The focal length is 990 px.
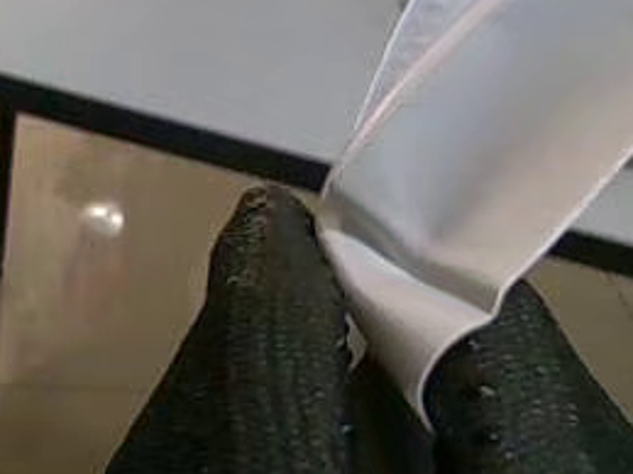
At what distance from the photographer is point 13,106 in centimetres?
37.2

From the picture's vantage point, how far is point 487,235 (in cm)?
7.6

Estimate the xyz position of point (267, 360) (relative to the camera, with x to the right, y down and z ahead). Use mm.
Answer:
(-3, 8, 65)

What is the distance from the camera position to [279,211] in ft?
0.271

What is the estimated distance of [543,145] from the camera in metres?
0.077

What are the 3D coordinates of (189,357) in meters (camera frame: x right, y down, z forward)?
(-0.009, 0.008, 0.069)

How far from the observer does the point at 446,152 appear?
0.267 feet

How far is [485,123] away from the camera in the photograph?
0.081 metres

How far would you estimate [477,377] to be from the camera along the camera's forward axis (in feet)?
0.220

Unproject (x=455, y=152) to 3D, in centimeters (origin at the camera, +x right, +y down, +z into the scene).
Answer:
(1.1, -0.7, 8.1)

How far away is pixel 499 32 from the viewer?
0.087 m

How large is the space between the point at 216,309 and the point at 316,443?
0.015 m

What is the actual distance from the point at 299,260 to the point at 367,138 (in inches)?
0.70

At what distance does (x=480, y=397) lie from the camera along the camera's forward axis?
2.60 inches
